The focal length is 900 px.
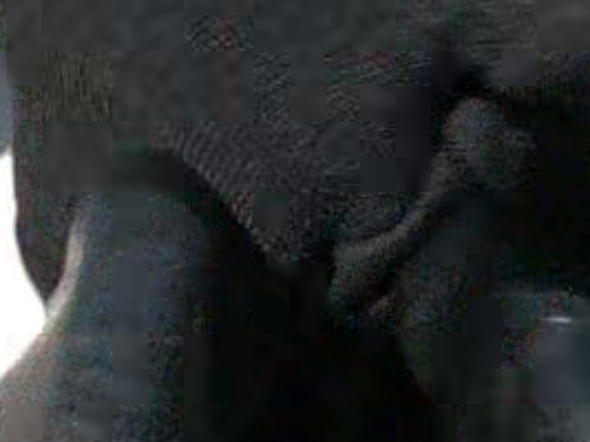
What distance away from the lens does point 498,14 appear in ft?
0.249

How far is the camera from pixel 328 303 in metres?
0.090

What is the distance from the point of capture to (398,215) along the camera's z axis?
8.4 cm

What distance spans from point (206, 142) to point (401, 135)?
19 millimetres

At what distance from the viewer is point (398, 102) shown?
3.17 inches

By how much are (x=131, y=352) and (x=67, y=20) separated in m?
0.043

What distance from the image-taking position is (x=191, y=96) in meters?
0.087

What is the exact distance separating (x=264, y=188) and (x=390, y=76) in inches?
0.66

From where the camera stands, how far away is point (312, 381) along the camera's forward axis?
0.095 metres

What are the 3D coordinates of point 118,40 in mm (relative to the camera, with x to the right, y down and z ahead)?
(-18, -18, 88)

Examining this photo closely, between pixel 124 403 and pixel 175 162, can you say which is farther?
pixel 175 162

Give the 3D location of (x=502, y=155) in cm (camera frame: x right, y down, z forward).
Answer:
(1.8, -0.6, 7.9)

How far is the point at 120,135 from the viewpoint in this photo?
91mm

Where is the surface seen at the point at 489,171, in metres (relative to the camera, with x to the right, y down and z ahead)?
(0.017, -0.004, 0.080)

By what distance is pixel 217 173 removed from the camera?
8.8 centimetres

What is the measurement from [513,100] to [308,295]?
0.092 ft

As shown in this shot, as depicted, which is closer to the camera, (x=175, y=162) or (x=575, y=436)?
(x=575, y=436)

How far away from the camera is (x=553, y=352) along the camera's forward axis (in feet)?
0.215

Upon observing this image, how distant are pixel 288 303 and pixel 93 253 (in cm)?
2.4

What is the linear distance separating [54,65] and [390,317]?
0.144ft
